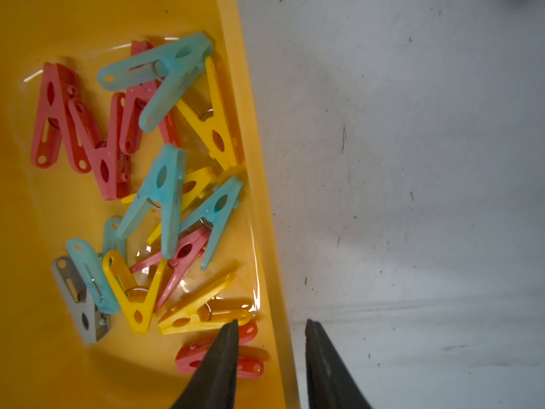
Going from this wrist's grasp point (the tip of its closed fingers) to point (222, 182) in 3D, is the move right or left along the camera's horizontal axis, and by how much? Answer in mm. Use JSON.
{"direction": "left", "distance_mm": 30}

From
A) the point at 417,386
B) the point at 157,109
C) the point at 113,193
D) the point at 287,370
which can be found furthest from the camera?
the point at 417,386

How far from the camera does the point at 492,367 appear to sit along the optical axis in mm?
149

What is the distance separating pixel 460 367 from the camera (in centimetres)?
15.0

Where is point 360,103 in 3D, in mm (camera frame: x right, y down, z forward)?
(51, -54, 131)

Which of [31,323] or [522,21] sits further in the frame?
[31,323]

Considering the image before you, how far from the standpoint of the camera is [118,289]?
0.14m

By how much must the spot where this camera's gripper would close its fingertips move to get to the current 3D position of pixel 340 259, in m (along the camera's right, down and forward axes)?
(0.042, -0.018, 0.050)

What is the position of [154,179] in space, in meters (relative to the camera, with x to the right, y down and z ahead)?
(-0.061, -0.012, 0.119)

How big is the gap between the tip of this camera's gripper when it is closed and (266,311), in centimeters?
5.7

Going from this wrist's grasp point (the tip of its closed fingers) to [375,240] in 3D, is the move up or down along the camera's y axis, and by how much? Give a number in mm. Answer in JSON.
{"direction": "up", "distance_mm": 30}

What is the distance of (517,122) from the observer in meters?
0.13

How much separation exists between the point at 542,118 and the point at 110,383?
31.5 centimetres

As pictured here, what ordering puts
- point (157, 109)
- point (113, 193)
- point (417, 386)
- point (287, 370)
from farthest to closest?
point (417, 386) > point (113, 193) > point (157, 109) > point (287, 370)

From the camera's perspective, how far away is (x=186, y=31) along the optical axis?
127 mm

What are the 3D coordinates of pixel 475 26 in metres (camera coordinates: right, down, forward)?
(0.109, -0.089, 0.122)

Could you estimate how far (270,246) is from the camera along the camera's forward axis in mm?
76

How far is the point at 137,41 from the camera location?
0.13 metres

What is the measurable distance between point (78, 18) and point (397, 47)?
178mm

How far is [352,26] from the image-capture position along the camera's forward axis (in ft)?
0.41

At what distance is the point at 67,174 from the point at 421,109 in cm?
21.8

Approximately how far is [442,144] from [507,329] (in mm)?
119

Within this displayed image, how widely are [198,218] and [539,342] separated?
8.89 inches

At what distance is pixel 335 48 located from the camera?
0.419ft

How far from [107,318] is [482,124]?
25.9cm

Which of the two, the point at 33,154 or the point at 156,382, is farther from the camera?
the point at 156,382

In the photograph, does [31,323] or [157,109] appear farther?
[31,323]
